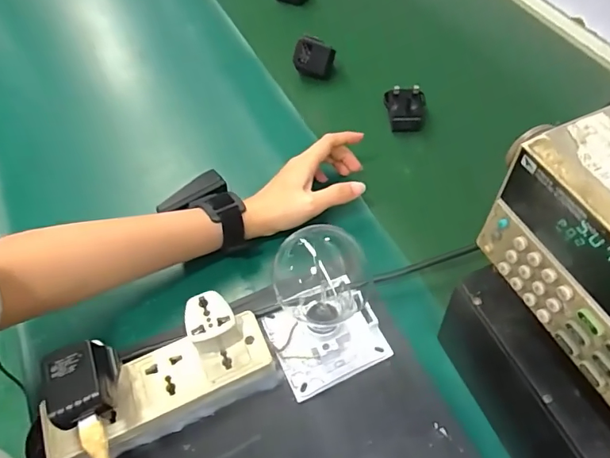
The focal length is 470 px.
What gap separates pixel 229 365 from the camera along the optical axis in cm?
36.9

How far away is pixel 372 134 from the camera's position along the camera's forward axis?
106.0 cm

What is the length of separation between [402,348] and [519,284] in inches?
5.66

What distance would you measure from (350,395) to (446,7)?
0.760m

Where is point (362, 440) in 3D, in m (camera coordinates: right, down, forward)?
(0.045, 0.162, 0.356)

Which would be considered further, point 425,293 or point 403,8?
point 403,8

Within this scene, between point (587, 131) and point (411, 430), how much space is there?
9.72 inches

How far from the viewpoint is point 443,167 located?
3.675ft

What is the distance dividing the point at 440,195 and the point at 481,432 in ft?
2.851

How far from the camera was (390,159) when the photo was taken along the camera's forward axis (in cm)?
112.2

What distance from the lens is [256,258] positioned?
460mm

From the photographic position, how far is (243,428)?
369 millimetres

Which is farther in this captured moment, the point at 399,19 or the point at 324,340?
the point at 399,19

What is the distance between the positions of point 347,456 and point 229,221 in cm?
21.9

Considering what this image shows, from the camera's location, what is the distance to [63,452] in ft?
1.111

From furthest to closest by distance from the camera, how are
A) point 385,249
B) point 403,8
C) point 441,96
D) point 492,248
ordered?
point 441,96 → point 403,8 → point 385,249 → point 492,248

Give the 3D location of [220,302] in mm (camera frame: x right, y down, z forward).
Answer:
(-64, 57, 368)

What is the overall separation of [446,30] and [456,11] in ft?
0.144

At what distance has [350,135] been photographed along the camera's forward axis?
1.544 ft

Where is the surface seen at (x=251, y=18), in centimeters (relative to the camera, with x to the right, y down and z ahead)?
(-9.7, -38.7, 89.0)

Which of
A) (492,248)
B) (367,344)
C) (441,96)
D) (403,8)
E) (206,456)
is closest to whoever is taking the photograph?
(492,248)

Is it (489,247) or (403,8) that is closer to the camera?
(489,247)

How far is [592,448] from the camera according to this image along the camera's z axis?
0.823 ft
